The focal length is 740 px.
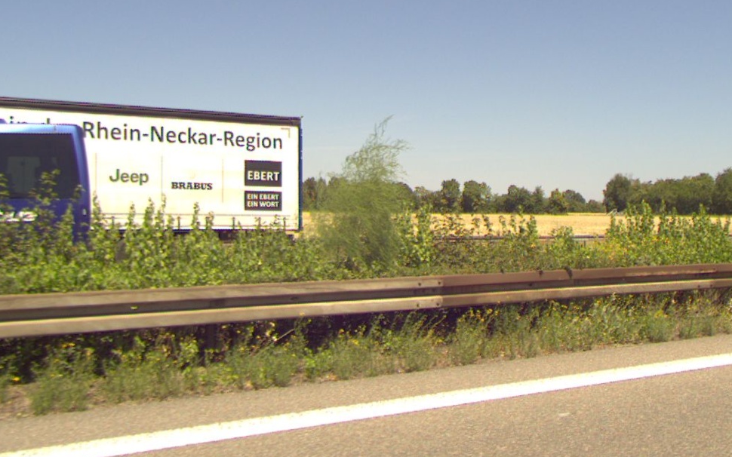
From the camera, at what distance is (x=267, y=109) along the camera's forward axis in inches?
783

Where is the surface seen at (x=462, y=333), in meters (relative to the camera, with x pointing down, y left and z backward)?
(0.93, -0.90, -6.91)

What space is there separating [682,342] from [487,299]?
1966mm

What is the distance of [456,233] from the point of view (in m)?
8.93

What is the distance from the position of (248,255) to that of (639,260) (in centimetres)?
463

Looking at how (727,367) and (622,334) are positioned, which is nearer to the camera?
(727,367)

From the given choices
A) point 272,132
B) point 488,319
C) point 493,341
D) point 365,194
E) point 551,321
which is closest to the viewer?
point 493,341

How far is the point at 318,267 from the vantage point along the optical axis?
6.83 m

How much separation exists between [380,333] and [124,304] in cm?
229

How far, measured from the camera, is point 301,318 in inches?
273

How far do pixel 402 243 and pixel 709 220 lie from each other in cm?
527

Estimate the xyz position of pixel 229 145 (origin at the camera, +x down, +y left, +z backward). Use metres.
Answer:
(-2.08, 3.55, -19.36)

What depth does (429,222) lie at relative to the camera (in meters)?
8.61

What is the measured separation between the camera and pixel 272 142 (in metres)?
19.9

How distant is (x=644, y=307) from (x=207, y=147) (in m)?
13.2

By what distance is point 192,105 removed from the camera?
18.8 metres

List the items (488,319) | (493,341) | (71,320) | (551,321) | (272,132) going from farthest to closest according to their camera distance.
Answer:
(272,132) > (488,319) > (551,321) > (493,341) > (71,320)

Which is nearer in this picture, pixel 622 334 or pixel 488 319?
pixel 622 334

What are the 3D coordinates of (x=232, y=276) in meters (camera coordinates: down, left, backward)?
(0.38, 1.10, -6.24)

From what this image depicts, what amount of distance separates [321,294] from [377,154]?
202cm

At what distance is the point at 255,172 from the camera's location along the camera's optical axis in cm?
1970

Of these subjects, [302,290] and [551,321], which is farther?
[551,321]

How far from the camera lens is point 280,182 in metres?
20.0
